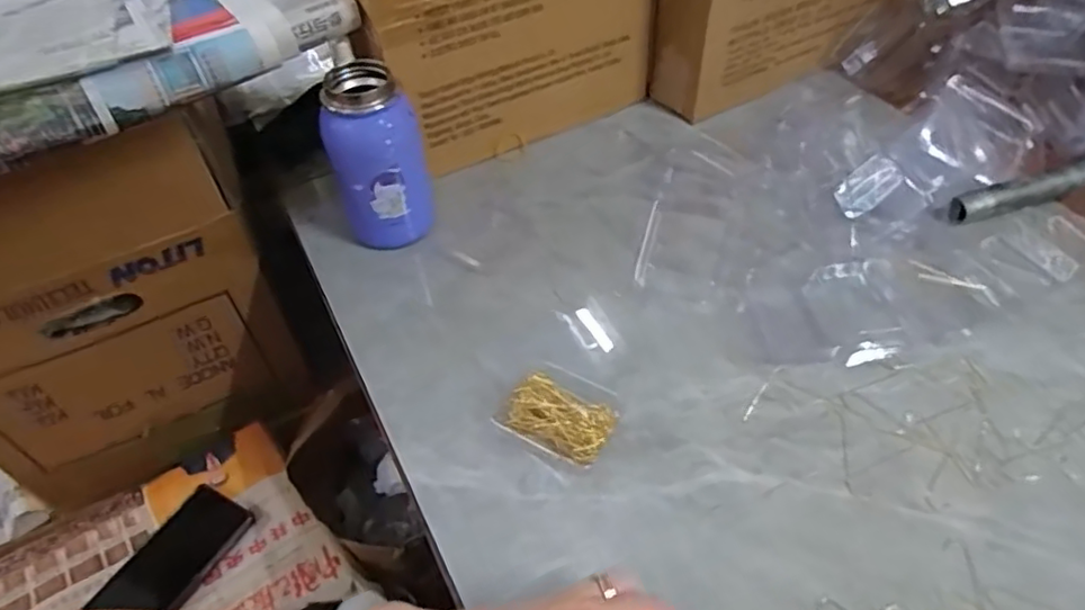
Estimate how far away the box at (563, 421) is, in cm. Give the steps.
Opposite edges: (513, 387), (608, 440)
Physical size ≈ 7.3 cm
Size in pixels = √((608 - 513)² + (440 - 387)²) = 109 px
Focal length ≈ 670 px
Distance = focal length · physical size / size in pixels = 670 · 7.3 / 109 = 44.9 cm
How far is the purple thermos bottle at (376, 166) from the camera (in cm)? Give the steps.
Opposite edges: (348, 62), (406, 246)
Physical size ≈ 15.5 cm
Size in pixels = √((406 - 348)² + (246 - 62)²) = 193 px
Distance = focal length · physical size / size in pixels = 670 · 15.5 / 193 = 53.8 cm
